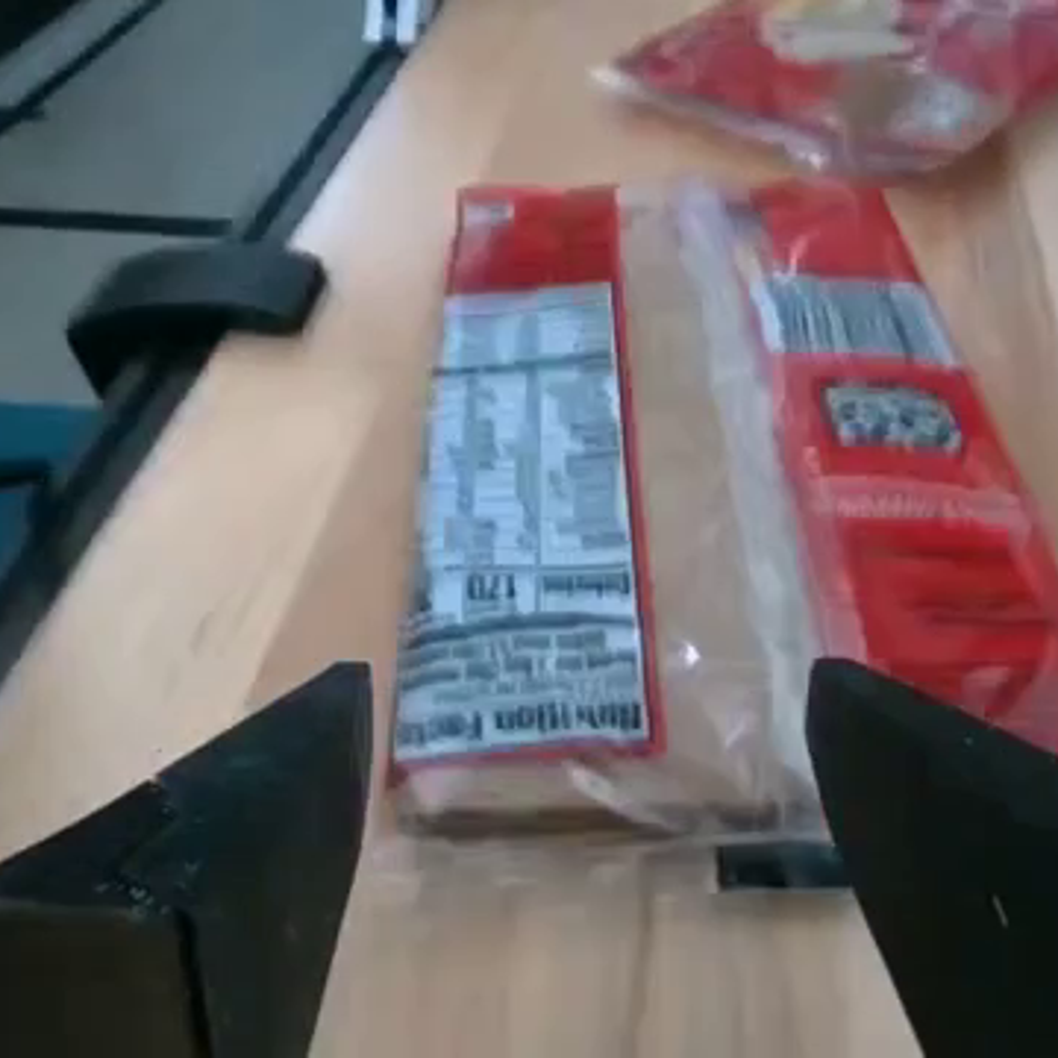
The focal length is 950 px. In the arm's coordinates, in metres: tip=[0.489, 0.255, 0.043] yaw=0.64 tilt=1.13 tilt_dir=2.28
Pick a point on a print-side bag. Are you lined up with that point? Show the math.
Print-side bag: pixel (709, 504)
Going straight down, the gripper lands at: (600, 801)
Gap right in the image ≈ 0.022 m
Gap up in the image ≈ 0.050 m
Image right, in the arm's axes = (cos(yaw), sin(yaw)) = (cos(0.64), sin(0.64)) = (0.802, 0.597)
Image up, in the arm's axes = (-sin(yaw), cos(yaw)) = (-0.597, 0.802)
Move = gap right × image right + gap up × image up = 0.022 × (0.802, 0.597) + 0.050 × (-0.597, 0.802) = (-0.012, 0.053) m
New position = tip + move = (0.489, 0.255) + (-0.012, 0.053) = (0.477, 0.308) m
Distance to move = √((-0.012)² + 0.053²) = 0.054 m
Lined up (within 0.02 m)? 0.054 ≥ 0.02, so no
